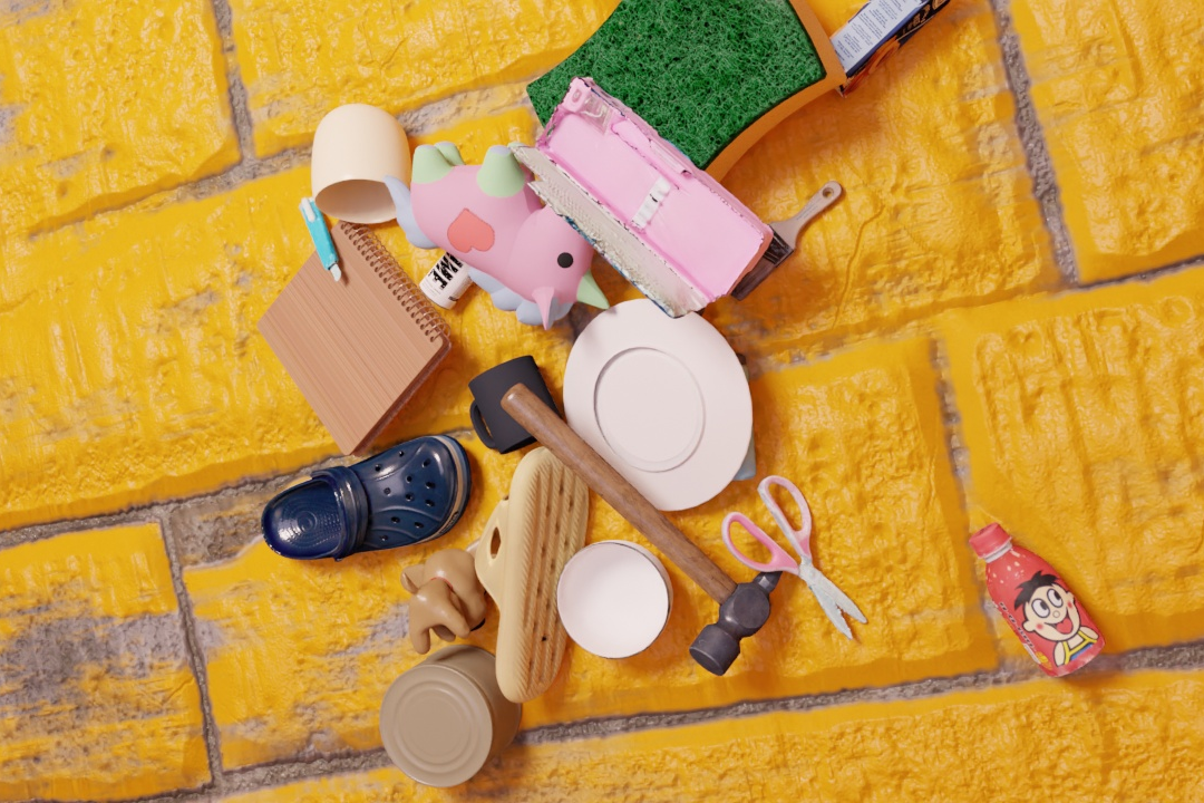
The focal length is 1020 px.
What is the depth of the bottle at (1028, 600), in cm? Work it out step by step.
Edges: (983, 527), (1082, 666)
True span ≈ 15.3 cm
Span in the image = √((1082 - 983)² + (666 - 527)²) = 171 px
Distance from the camera = focal length × true span / span in the image = 1020 × 15.3 / 171 = 91.3 cm
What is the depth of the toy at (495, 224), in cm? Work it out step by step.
Edges: (419, 146), (562, 318)
True span ≈ 21.4 cm
Span in the image = √((562 - 419)² + (318 - 146)²) = 224 px
Distance from the camera = focal length × true span / span in the image = 1020 × 21.4 / 224 = 97.4 cm
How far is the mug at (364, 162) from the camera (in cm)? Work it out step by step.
Edges: (362, 103), (362, 224)
True span ≈ 12.4 cm
Span in the image = 224 - 103 = 121 px
Distance from the camera = focal length × true span / span in the image = 1020 × 12.4 / 121 = 104.5 cm
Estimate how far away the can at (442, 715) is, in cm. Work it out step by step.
Edges: (382, 741), (495, 665)
True span ≈ 14.0 cm
Span in the image = √((495 - 382)² + (741 - 665)²) = 136 px
Distance from the camera = focal length × true span / span in the image = 1020 × 14.0 / 136 = 105.0 cm
